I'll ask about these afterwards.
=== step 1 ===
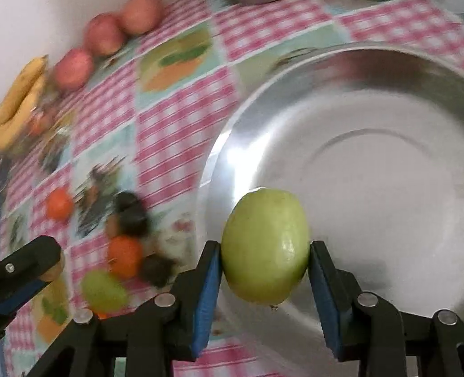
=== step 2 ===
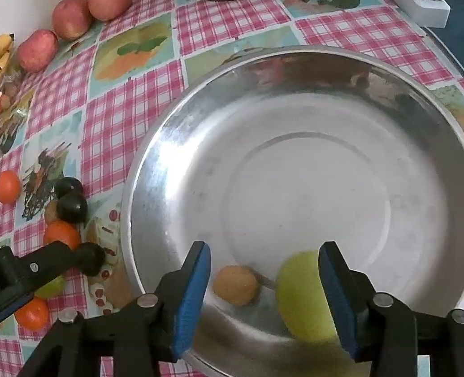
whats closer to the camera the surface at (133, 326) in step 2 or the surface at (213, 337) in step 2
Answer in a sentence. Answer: The surface at (133, 326) in step 2 and the surface at (213, 337) in step 2 differ in depth, and the closer of them is the surface at (133, 326) in step 2.
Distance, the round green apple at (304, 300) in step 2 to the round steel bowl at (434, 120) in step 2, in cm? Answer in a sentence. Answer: The segment joining the round green apple at (304, 300) in step 2 and the round steel bowl at (434, 120) in step 2 has a length of 14.2 cm.
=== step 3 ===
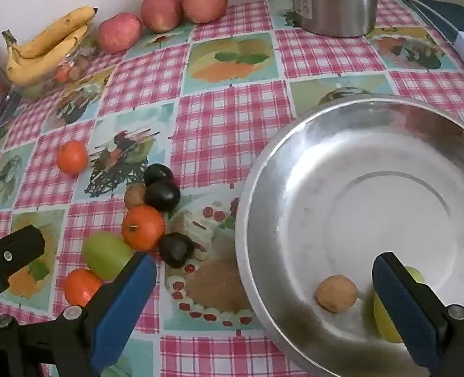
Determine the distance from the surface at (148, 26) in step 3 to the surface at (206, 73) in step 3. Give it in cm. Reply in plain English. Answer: Straight-line distance, the surface at (148, 26) in step 3 to the surface at (206, 73) in step 3: 19.5 cm.
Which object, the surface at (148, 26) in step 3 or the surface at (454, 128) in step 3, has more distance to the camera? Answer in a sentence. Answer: Measured from the camera, the farther of the surface at (148, 26) in step 3 and the surface at (454, 128) in step 3 is the surface at (148, 26) in step 3.
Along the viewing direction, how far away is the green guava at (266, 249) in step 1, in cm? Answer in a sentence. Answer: The distance from the camera to the green guava at (266, 249) in step 1 is 10.6 cm.
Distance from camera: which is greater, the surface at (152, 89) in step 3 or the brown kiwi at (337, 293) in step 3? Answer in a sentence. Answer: Of the surface at (152, 89) in step 3 and the brown kiwi at (337, 293) in step 3, the one farther from the camera is the surface at (152, 89) in step 3.
